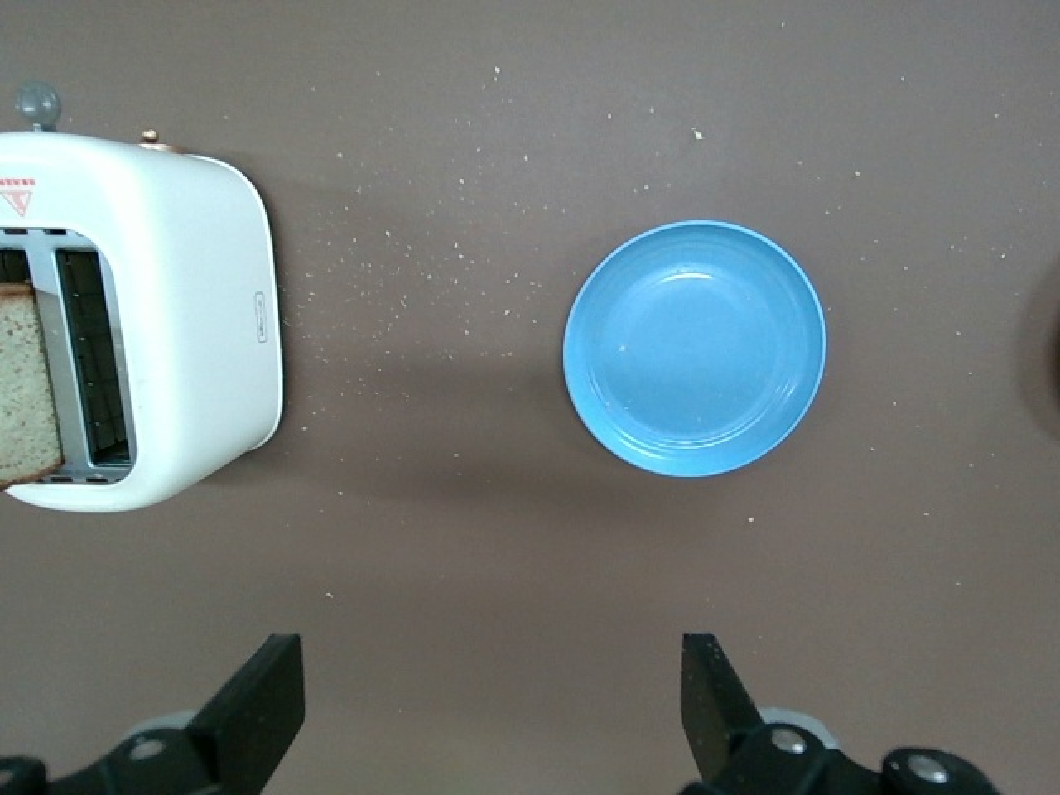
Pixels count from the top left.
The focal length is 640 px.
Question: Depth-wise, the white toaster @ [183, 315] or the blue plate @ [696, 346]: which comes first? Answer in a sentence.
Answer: Looking at the white toaster @ [183, 315] and the blue plate @ [696, 346], what sits nearer the lens is the white toaster.

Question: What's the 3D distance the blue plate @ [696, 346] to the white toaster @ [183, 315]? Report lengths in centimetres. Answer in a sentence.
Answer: In the real scene, the blue plate @ [696, 346] and the white toaster @ [183, 315] are separated by 36 cm, point to point.

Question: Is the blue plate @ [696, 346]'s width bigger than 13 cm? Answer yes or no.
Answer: yes

